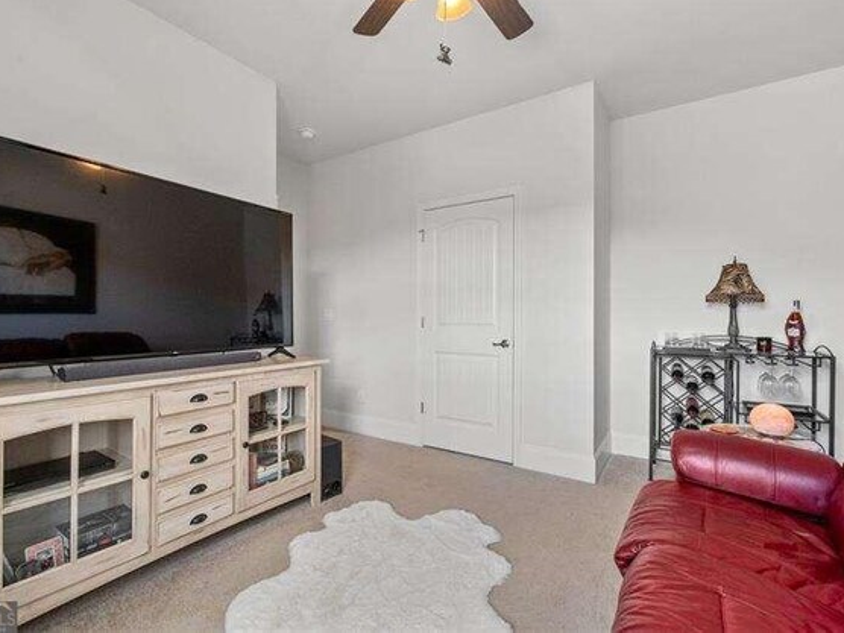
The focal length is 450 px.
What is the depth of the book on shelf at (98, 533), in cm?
171.7
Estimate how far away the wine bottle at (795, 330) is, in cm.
280.9
